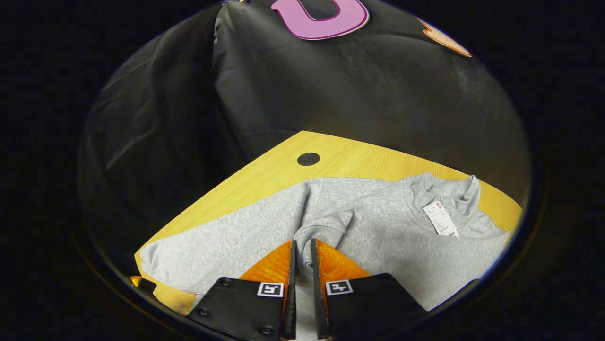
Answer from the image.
What's the z-distance of the sweatshirt located at x=388, y=237 from the camera? Round it.
Answer:
It's 16 centimeters away.
depth of the surface at x=183, y=166 relative to the tabletop located at x=264, y=175, how much more
Round it.
Answer:
It's 22 centimeters farther away.
Roughly how far is the tabletop located at x=264, y=175 from the sweatshirt located at x=388, y=237 in the actual scene? Round it.
Answer:
Roughly 29 centimeters in a straight line.
Along the camera's depth axis, how much farther is the surface at x=331, y=121 than the surface at x=295, y=198? Round it.
Answer:
The surface at x=331, y=121 is farther by 16 centimeters.
Please compute the straight-line distance between the surface at x=326, y=225 and the surface at x=295, y=198. Round it.
Answer:
approx 9 centimeters
What's the camera depth reading for the surface at x=403, y=94? Round it.
Answer:
Somewhere near 22 centimeters.
What is the Euclidean distance between the surface at x=334, y=176 and the surface at x=331, y=121? Round it.
Answer:
~20 centimeters
